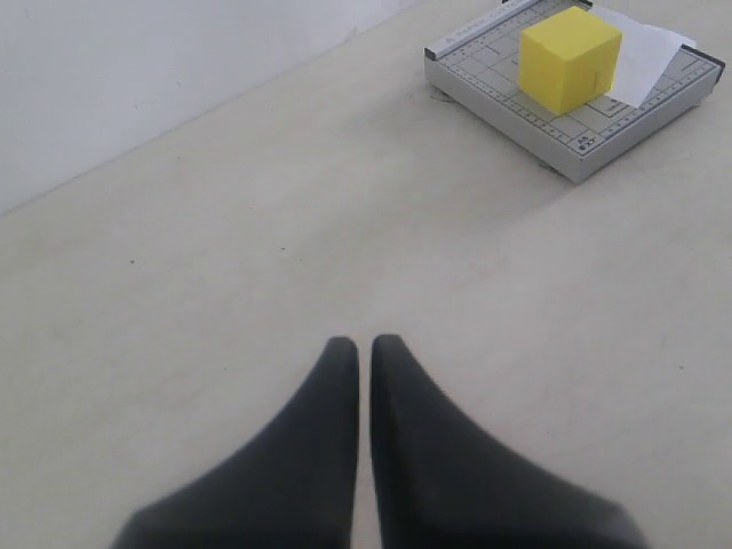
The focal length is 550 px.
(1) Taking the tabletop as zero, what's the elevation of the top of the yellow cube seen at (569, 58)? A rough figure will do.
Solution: About 10 centimeters.
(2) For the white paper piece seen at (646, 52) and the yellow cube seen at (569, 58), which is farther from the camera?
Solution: The white paper piece.
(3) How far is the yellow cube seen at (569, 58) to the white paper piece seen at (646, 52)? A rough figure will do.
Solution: About 14 centimeters.
